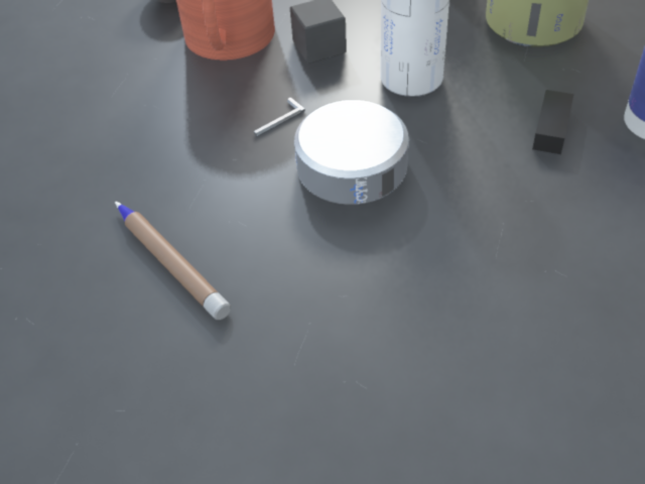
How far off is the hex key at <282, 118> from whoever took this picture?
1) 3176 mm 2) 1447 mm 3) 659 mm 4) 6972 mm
3)
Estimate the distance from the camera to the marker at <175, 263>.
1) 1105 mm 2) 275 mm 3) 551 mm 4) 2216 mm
3)
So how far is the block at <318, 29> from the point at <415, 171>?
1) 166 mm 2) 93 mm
1)
